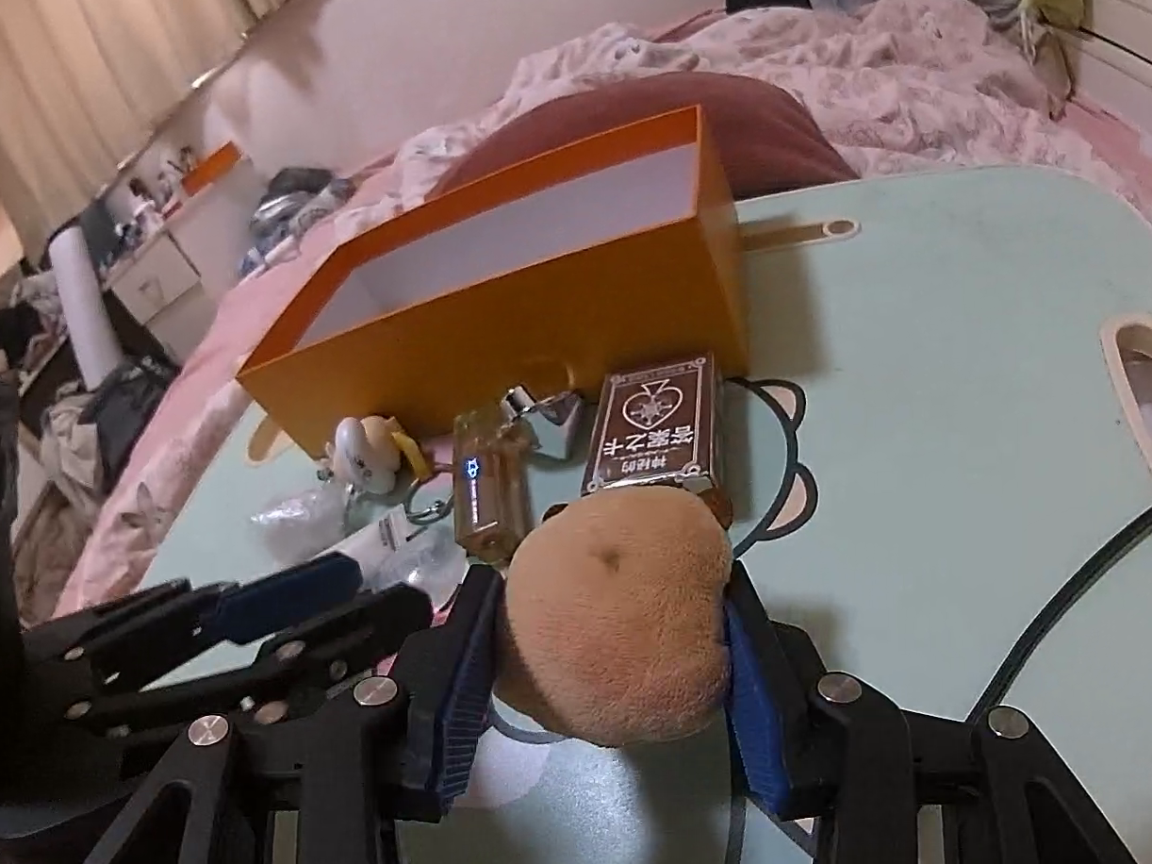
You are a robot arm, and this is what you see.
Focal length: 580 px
**Question:** open gripper how much for the tan plush?
**Answer:** 40 millimeters.

